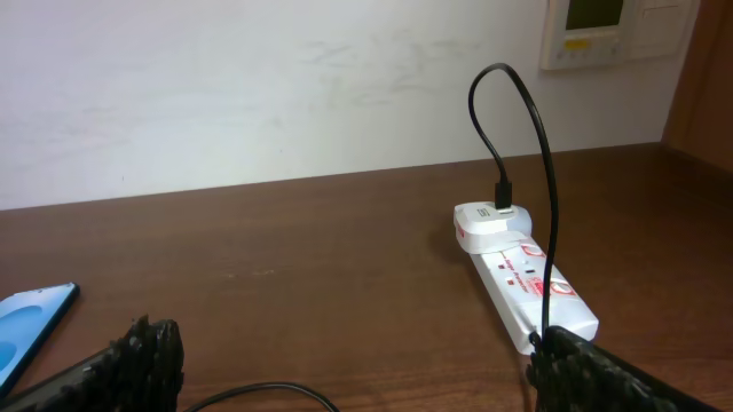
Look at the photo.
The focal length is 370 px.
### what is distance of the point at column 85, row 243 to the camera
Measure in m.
around 0.496m

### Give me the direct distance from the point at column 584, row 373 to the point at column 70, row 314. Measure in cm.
around 45.9cm

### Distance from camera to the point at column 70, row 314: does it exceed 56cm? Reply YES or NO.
NO

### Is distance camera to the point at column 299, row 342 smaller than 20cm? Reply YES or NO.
NO

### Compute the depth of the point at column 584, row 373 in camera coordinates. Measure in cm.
around 7.6cm

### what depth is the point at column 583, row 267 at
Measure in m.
around 0.375m

